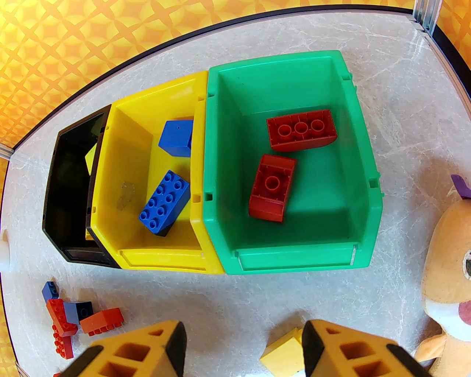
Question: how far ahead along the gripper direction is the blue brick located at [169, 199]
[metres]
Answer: 0.165 metres

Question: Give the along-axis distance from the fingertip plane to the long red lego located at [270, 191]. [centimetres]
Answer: 13.7 centimetres

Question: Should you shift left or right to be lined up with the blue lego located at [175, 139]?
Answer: Left

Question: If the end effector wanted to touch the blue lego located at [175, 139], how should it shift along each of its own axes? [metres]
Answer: Left by 0.067 metres, up by 0.030 metres, forward by 0.193 metres

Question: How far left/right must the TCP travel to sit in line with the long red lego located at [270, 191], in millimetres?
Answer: Right by 26 millimetres

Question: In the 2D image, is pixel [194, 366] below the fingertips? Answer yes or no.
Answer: Yes

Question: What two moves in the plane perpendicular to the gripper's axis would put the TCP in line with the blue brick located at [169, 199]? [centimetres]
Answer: Left by 7.2 centimetres, down by 2.6 centimetres

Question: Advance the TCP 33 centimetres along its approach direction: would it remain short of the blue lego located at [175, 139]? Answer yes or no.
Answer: No

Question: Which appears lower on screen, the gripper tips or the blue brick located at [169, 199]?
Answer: The gripper tips

